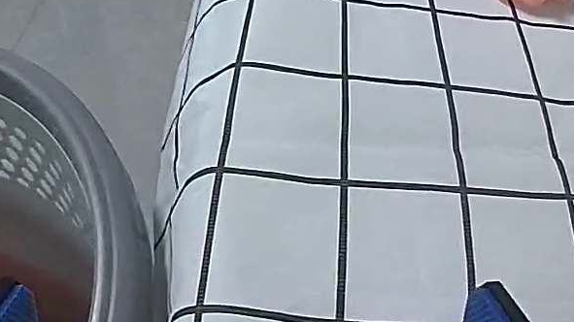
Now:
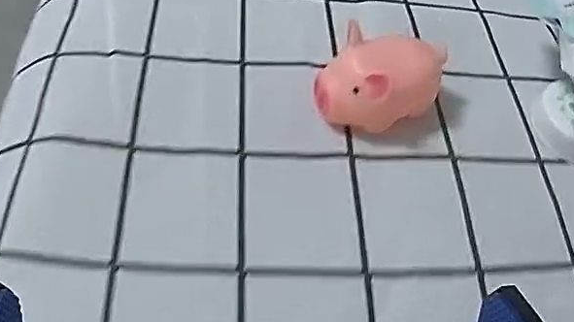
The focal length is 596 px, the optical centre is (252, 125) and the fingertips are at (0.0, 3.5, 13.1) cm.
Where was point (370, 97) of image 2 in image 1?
out of view
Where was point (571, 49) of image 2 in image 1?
out of view
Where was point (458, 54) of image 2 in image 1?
out of view
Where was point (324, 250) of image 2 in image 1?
[507, 80]
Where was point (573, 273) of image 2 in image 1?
out of view
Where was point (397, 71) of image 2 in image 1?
out of view
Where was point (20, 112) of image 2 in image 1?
out of view
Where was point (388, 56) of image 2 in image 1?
out of view
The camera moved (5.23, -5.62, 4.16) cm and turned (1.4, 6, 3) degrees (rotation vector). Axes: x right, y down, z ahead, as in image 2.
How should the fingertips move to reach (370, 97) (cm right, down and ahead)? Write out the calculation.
Match in image 1: out of view, so can't triangulate
Depth by eye ≈ 20.4 cm
Right of the camera = (x − centre x) × depth ÷ focal length = (370 − 252) × 20.4 ÷ 596 = 4.0 cm
Down from the camera = (y − centre y) × depth ÷ focal length = (97 − 125) × 20.4 ÷ 596 = -1.0 cm
From the fingertips = (right, down, depth) − fingertips = (4.0, -1.0, 20.4) − (0.0, 3.5, 13.1) = (4.0, -4.5, 7.3) cm
Between the fingers? no
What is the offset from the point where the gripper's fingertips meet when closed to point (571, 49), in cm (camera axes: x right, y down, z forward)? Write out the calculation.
Match in image 1: out of view, so can't triangulate
Depth by eye ≈ 19.5 cm
Right of the camera ≈ 11.7 cm
Down from the camera ≈ -2.8 cm
From the fingertips = (right, down, depth) − fingertips = (11.7, -2.8, 19.5) − (0.0, 3.5, 13.1) = (11.7, -6.3, 6.4) cm
Between the fingers? no
